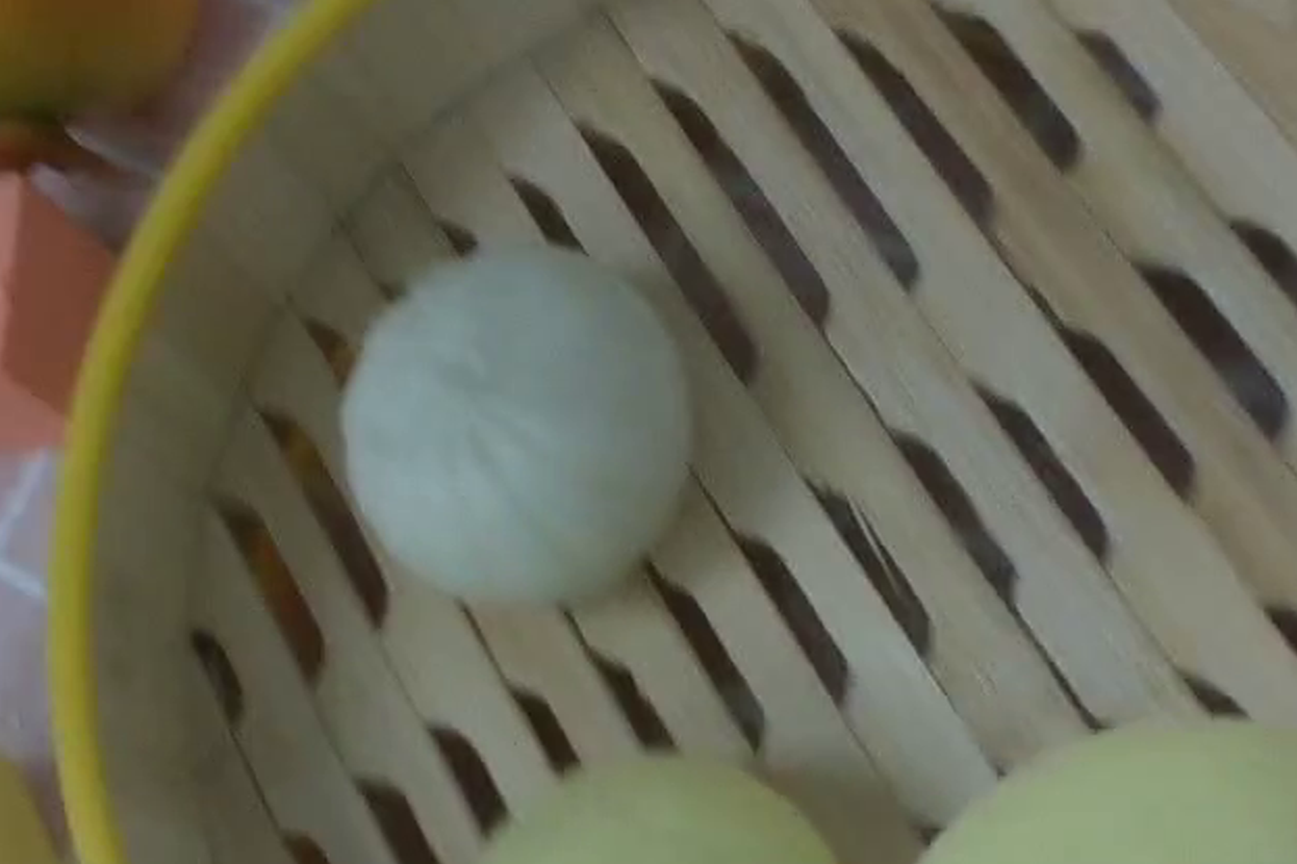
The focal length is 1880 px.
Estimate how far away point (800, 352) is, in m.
0.30
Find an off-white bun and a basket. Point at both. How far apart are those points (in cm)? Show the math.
Off-white bun: at (521, 400), depth ≈ 28.2 cm
Basket: at (1131, 209), depth ≈ 28.9 cm
Gap across the image ≈ 9.8 cm
Depth gap = 28.9 - 28.2 = 0.7 cm
Distance = √(gap across the image² + depth gap²) = √(9.8² + 0.7²) = 9.8 cm
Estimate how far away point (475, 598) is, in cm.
29.3
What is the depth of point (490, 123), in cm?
32.8
